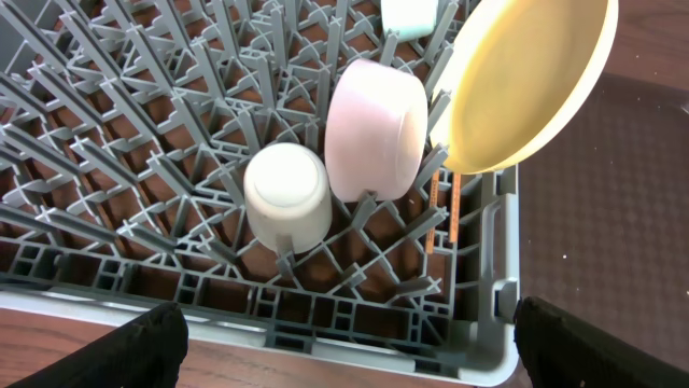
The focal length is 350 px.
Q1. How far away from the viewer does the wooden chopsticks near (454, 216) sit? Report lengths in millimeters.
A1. 339 millimeters

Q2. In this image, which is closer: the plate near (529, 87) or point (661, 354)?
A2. The plate near (529, 87)

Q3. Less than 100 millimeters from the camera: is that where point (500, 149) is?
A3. No

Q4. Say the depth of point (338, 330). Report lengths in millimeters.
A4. 302 millimeters

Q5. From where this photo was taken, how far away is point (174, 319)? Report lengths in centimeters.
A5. 9.0 centimeters

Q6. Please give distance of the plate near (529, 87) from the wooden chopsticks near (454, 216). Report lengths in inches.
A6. 5.1 inches

